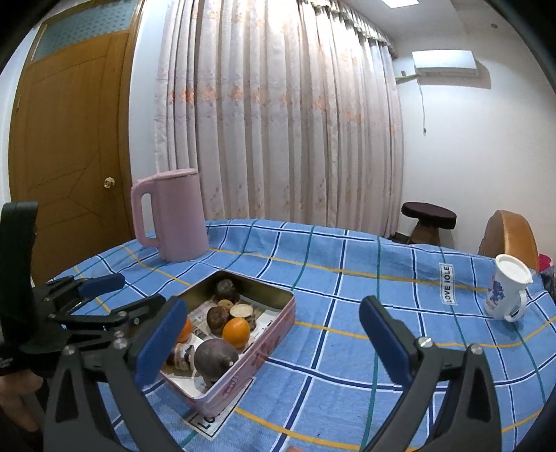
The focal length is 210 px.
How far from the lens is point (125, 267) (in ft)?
1.43

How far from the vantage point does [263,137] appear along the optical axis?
1.24 metres

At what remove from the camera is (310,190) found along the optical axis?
1486 mm

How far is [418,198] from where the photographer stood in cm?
209.7

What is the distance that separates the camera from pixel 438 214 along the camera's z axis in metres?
1.52

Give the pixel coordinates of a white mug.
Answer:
(505,291)

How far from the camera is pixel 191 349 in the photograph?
0.699ft

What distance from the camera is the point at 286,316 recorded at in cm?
26.5

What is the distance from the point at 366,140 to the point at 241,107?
4.304ft

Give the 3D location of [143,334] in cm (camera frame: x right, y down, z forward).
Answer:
(-5.4, 4.1, 7.2)

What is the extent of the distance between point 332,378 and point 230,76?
1357 millimetres

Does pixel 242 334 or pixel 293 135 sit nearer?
pixel 242 334

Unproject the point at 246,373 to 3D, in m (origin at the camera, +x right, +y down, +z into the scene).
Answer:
(-0.027, 0.147, 0.196)

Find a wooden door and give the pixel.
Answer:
[70, 139]

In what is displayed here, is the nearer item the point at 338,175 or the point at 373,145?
the point at 338,175

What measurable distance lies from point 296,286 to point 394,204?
2.36 metres

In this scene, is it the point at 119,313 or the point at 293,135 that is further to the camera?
the point at 293,135

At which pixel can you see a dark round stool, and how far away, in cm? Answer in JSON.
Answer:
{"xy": [427, 217], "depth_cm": 157.7}

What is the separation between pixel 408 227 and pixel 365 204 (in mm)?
822

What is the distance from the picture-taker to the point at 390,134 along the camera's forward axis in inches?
73.95
